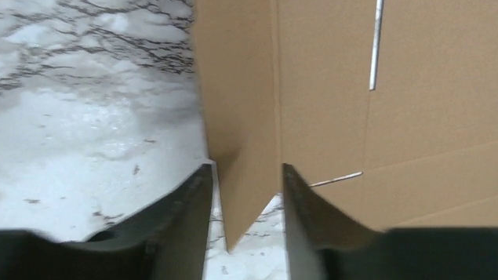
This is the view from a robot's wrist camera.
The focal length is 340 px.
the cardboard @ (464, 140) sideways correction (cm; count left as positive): -16.1
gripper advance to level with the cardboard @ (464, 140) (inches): 3.0
